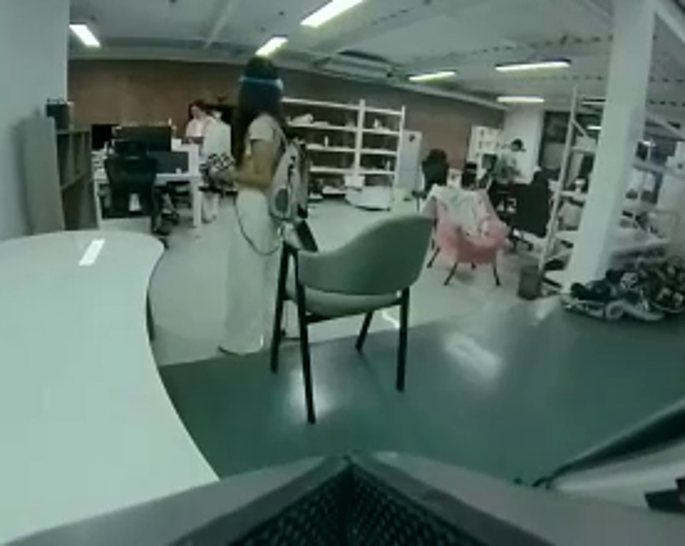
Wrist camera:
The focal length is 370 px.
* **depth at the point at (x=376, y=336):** 1.96 m
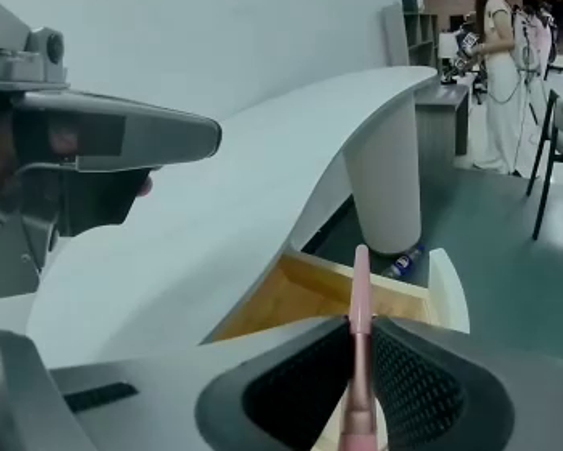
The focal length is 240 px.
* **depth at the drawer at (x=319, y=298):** 0.42 m
